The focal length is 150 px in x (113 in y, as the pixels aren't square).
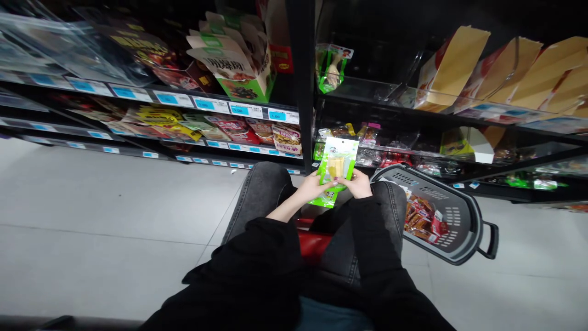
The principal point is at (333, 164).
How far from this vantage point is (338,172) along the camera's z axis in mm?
374

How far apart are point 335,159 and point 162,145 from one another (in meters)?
1.055

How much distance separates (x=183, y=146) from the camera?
85.0 centimetres

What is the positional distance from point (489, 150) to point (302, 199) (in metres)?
0.720

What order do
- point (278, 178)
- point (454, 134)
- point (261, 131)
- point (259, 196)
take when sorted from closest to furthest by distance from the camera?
point (259, 196), point (278, 178), point (261, 131), point (454, 134)

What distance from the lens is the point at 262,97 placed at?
35.1 centimetres

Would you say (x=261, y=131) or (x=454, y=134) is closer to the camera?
(x=261, y=131)

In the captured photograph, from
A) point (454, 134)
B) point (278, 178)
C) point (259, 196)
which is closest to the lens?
point (259, 196)

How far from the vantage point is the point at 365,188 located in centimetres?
34.9

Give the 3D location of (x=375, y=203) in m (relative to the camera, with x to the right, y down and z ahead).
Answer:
(0.099, 0.121, 0.346)

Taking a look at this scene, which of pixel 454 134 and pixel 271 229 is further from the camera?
pixel 454 134

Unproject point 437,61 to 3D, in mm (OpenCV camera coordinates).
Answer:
(246, -320, 350)

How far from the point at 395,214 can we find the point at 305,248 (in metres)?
0.274

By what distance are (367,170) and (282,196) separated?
646mm

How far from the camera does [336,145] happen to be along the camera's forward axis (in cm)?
36.7

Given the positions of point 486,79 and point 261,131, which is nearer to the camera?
point 486,79

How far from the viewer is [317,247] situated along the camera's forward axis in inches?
16.01

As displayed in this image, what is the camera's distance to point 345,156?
37.4 cm

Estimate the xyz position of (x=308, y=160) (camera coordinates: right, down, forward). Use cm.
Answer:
(-10.9, -2.2, 65.7)

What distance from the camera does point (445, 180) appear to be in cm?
97.4

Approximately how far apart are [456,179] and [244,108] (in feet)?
3.993

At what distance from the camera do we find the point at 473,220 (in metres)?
0.636

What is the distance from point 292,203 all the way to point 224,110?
355mm
